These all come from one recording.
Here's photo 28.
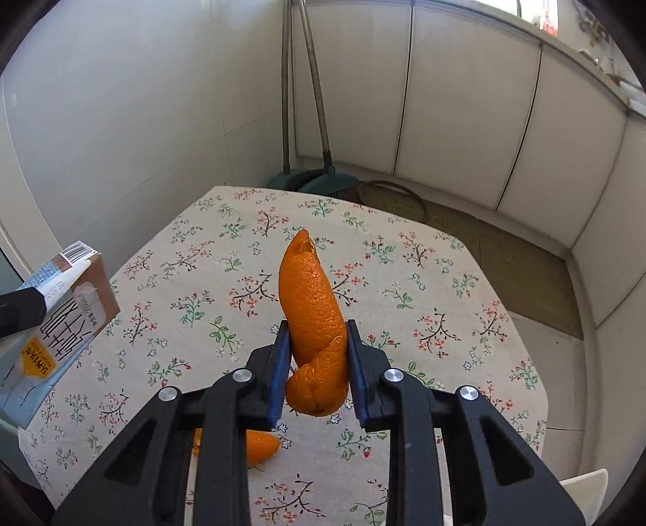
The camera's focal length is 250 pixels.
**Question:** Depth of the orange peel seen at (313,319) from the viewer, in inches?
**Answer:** 4 inches

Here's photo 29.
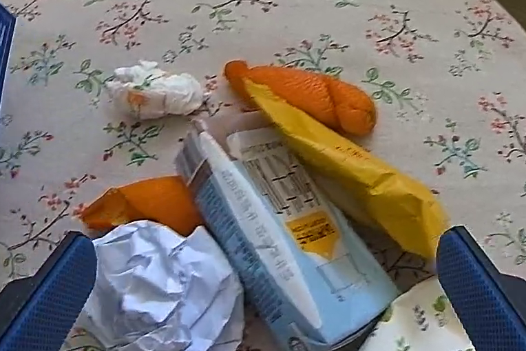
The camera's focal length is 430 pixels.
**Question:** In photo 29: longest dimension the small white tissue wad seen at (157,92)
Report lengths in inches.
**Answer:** 2 inches

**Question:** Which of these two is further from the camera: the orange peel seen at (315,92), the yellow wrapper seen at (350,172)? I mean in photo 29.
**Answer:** the orange peel

